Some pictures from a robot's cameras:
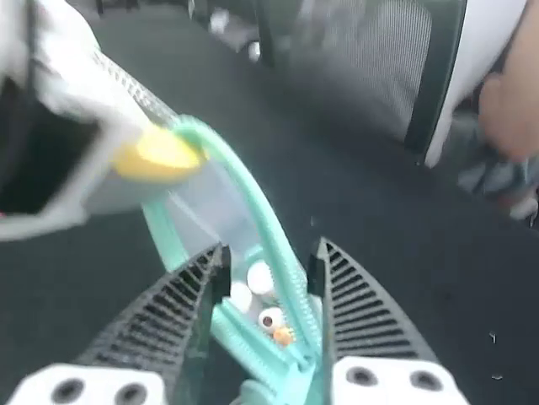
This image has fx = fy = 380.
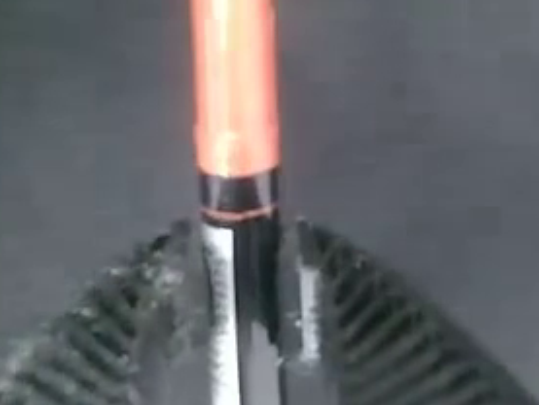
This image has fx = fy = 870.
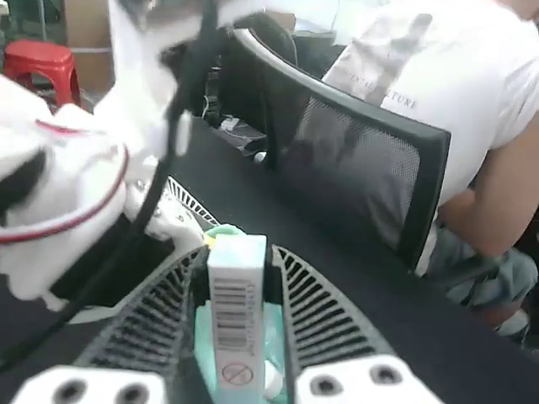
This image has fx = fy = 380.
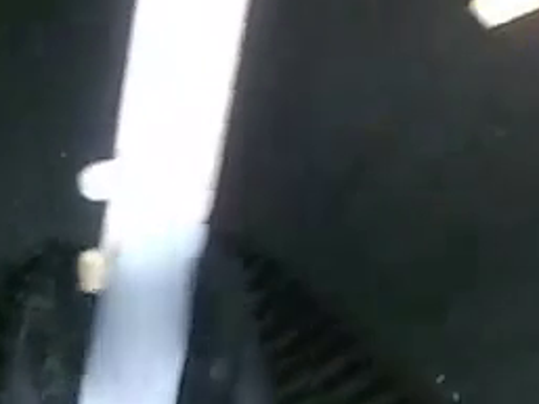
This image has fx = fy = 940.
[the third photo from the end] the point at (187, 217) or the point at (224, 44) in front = The point at (224, 44)
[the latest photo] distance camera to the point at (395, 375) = 10.6 cm
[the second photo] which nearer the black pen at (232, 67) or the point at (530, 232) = The black pen at (232, 67)
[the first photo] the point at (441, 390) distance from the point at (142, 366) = 6.0 cm
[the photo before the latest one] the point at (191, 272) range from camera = 11.4 cm
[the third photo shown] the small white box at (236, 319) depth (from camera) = 12.7 cm
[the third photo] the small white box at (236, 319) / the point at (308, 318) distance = 4.0 cm
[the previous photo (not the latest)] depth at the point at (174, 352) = 8.5 cm
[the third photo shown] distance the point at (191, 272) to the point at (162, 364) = 3.5 cm
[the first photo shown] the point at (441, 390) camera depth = 7.4 cm
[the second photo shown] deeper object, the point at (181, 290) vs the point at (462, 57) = The point at (462, 57)
